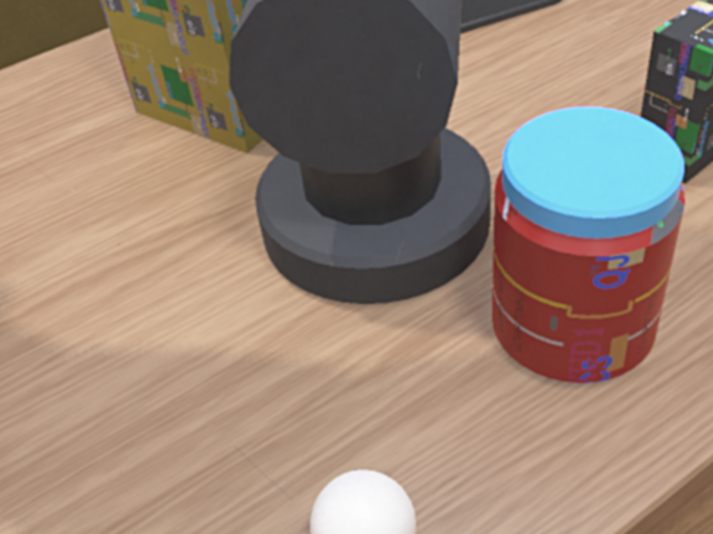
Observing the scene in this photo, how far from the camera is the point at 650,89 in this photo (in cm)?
49.9

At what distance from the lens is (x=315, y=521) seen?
0.349 meters

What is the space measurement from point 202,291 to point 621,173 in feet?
0.787

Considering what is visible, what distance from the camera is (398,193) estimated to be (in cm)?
45.5

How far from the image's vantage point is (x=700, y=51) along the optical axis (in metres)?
0.461

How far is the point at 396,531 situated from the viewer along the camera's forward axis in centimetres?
34.1

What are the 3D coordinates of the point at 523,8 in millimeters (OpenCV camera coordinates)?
(127, -197, 668)

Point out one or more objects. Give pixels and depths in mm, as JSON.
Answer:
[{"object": "ball", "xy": [363, 525], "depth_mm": 338}, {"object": "jar", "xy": [584, 242], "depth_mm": 359}]

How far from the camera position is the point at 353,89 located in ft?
1.270

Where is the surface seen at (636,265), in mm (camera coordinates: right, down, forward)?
(116, -1, 365)

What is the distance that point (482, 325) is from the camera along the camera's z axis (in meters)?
0.456

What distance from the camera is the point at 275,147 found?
41.5 centimetres

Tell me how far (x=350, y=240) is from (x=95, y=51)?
0.345 metres
